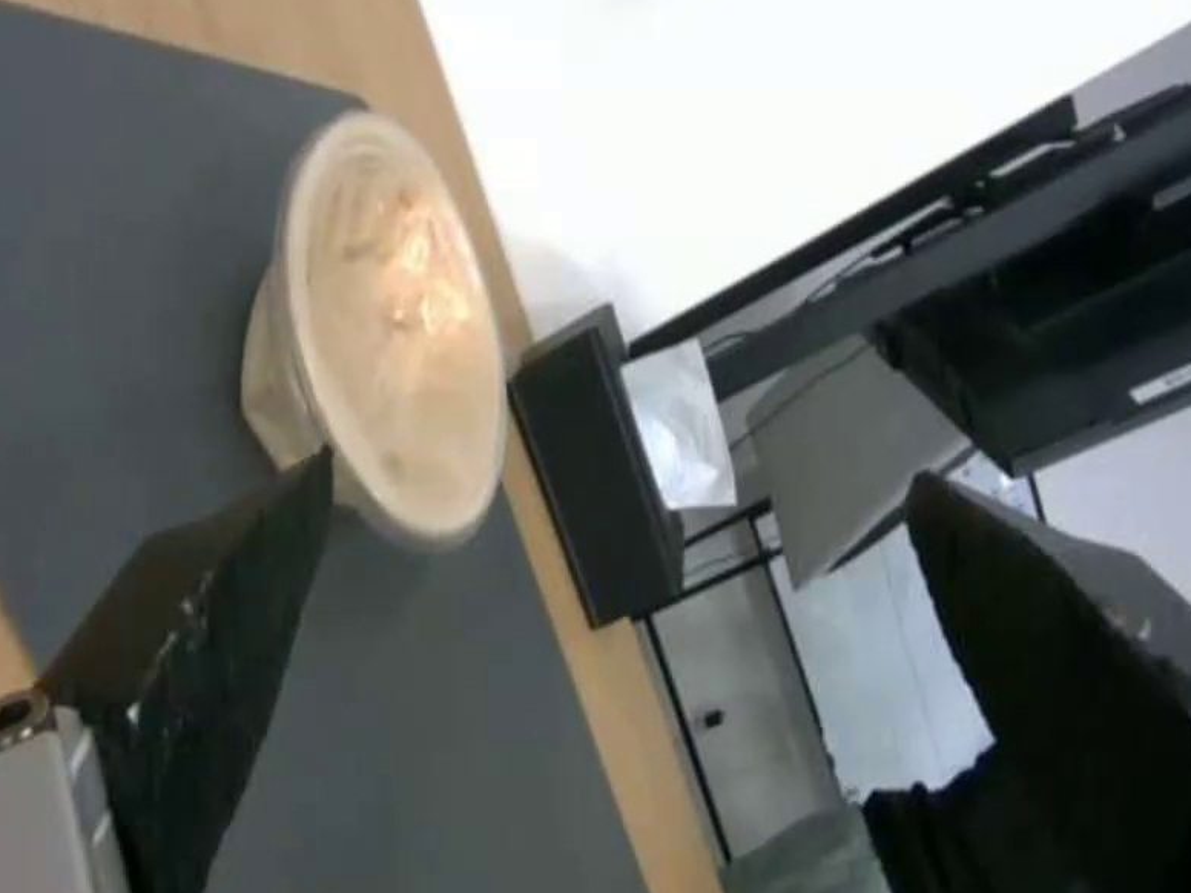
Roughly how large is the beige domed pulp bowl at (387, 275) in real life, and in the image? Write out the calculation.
Physical size ≈ 17.8 cm
Opposite edges: (361, 514), (404, 130)
Size in the image = √((404 − 361)² + (514 − 130)²) = 386 px
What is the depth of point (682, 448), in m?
0.682
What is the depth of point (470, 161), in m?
0.743
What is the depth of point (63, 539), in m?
0.230
